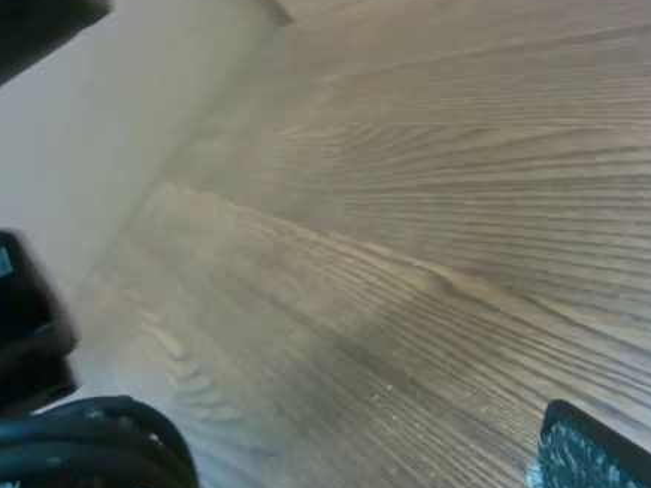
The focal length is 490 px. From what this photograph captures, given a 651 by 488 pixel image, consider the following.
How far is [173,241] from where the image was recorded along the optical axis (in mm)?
679

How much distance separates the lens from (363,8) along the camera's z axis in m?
0.696

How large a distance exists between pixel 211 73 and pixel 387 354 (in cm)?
72.9

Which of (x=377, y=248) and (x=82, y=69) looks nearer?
(x=377, y=248)

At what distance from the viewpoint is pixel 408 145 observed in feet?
1.389

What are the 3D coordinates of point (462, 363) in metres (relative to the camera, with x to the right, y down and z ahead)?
(0.077, 0.067, 0.267)

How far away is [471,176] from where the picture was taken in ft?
1.135

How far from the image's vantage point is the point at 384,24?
0.610 m

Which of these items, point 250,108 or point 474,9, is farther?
point 250,108

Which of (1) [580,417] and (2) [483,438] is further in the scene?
(2) [483,438]

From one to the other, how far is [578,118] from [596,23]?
9.8 cm

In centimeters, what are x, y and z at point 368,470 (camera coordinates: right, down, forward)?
(2.4, 12.8, 27.1)

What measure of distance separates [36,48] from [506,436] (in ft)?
0.791

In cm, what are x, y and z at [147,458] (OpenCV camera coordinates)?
(-3.2, 3.9, 8.9)

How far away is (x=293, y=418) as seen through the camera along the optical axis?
0.333m

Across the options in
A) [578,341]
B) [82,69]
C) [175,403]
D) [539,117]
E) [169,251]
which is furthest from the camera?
[82,69]

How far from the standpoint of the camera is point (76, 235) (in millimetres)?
814

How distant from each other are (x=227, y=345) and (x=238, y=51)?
0.644 meters

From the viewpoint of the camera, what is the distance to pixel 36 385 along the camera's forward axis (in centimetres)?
14.2

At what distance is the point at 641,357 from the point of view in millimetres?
207

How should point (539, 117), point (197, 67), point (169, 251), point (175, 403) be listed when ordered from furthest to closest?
point (197, 67) → point (169, 251) → point (175, 403) → point (539, 117)

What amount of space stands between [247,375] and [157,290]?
0.895ft

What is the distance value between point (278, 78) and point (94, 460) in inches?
30.11
